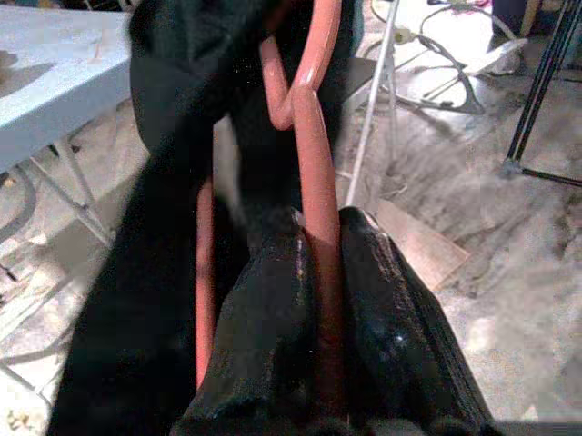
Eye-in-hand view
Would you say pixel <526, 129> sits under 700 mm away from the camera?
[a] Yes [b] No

b

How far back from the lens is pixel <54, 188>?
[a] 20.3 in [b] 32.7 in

b

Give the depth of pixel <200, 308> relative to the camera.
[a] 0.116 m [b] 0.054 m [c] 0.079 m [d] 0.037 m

a

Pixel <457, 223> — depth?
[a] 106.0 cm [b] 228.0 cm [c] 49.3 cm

a

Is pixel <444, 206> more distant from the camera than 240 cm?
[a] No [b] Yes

a

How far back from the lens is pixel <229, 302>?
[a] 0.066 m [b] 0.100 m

a

